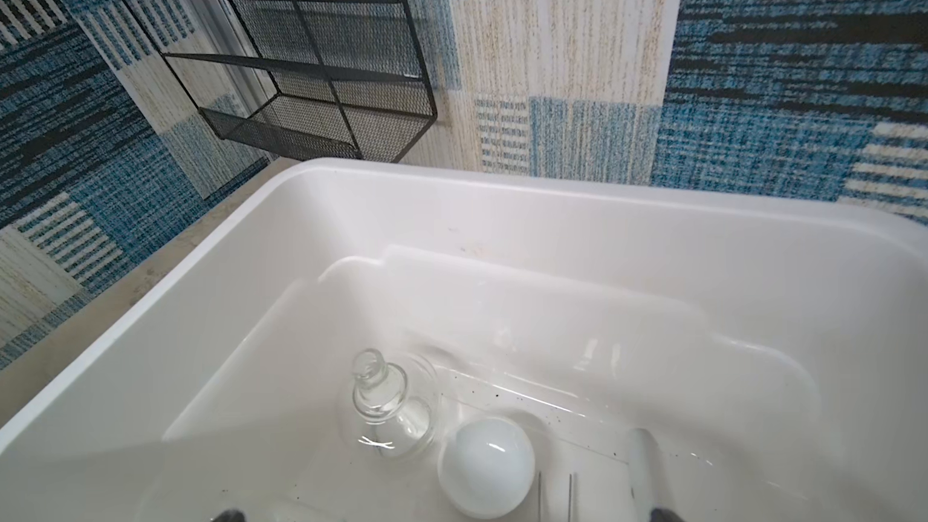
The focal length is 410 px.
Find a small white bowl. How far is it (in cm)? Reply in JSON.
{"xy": [484, 475], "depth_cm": 28.7}
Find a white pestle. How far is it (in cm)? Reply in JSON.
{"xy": [641, 475], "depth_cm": 26.8}
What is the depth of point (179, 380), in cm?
23.6
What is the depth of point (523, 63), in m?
0.405
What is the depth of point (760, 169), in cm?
34.3
